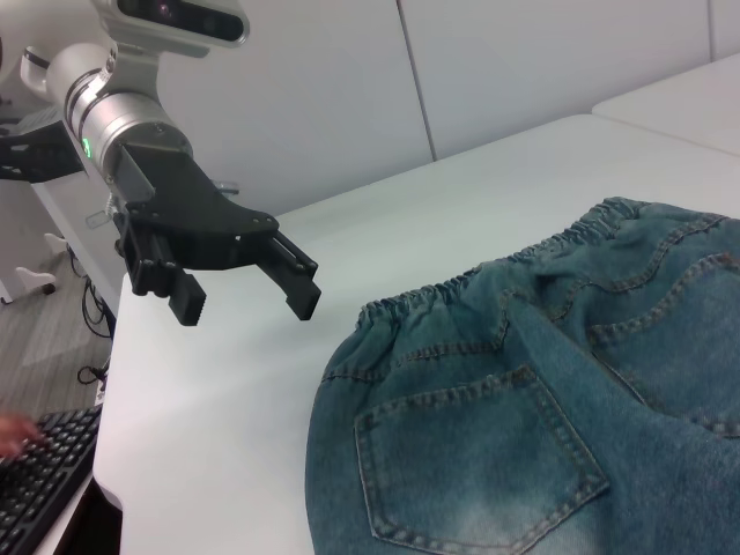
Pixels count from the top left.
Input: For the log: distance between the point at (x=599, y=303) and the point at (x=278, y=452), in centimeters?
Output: 23.1 cm.
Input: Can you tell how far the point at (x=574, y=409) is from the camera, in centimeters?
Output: 37.0 cm.
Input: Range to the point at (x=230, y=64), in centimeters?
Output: 78.2 cm.
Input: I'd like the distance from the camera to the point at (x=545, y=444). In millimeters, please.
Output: 368 mm.
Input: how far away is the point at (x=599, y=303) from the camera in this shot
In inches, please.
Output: 18.4 in.
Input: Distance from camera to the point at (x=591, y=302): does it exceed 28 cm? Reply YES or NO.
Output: YES.
